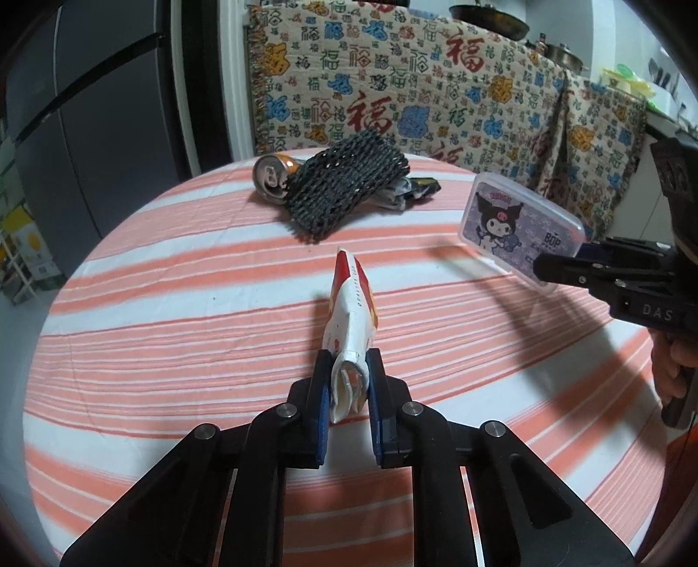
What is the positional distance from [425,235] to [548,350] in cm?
14.7

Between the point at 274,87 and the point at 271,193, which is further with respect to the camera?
the point at 274,87

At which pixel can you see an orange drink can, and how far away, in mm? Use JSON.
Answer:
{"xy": [272, 176], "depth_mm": 244}

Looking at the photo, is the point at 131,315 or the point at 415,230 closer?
the point at 131,315

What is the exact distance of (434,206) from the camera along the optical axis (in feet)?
0.92

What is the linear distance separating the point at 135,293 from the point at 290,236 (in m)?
0.15

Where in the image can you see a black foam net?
[345,187]

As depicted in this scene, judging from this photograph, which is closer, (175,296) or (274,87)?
(175,296)

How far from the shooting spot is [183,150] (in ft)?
1.85

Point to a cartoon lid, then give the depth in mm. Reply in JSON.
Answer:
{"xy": [518, 226], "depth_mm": 155}

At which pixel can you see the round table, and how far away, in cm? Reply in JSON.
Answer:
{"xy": [174, 327], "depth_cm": 15.6}

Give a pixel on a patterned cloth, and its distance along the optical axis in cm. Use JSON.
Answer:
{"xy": [436, 87], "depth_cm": 54.0}

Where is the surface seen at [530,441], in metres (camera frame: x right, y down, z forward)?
(0.105, 0.089, 0.105)

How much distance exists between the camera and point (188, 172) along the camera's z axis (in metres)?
0.61

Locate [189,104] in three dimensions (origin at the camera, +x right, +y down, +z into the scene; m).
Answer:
(-0.382, -0.440, 0.471)

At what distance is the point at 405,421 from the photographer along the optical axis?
0.07 m

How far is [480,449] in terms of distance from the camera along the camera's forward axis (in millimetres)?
61

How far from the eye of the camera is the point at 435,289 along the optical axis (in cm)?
18.9

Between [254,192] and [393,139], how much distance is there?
0.53 meters

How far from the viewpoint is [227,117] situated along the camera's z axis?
0.52 metres

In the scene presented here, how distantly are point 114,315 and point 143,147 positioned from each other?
0.73 metres

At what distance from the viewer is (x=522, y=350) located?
0.15 m
